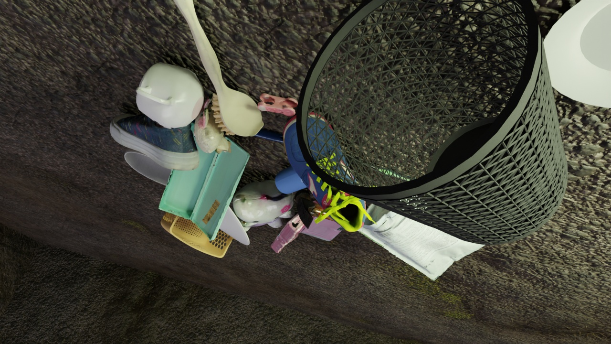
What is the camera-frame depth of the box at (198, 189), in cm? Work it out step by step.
Edge pixels: (230, 140), (196, 225)
Actual span parallel to the image plane ≈ 16.6 cm
Apparent span = sqrt((230 - 196)^2 + (225 - 140)^2) = 92 px
Focal length ≈ 440 px
Distance from the camera = focal length * actual span / apparent span = 440 * 16.6 / 92 = 79.4 cm
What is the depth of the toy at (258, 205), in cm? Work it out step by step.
Edge pixels: (231, 204), (293, 204)
Actual span parallel to the image plane ≈ 13.6 cm
Apparent span = 293 - 231 = 62 px
Distance from the camera = focal length * actual span / apparent span = 440 * 13.6 / 62 = 96.5 cm
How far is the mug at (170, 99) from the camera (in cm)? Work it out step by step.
Edge pixels: (136, 95), (204, 95)
Actual span parallel to the image plane ≈ 9.5 cm
Apparent span = 204 - 136 = 68 px
Distance from the camera = focal length * actual span / apparent span = 440 * 9.5 / 68 = 61.5 cm
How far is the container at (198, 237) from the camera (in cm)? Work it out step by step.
Edge pixels: (160, 222), (229, 247)
Actual span parallel to the image plane ≈ 19.0 cm
Apparent span = sqrt((229 - 160)^2 + (247 - 222)^2) = 73 px
Distance from the camera = focal length * actual span / apparent span = 440 * 19.0 / 73 = 114.5 cm
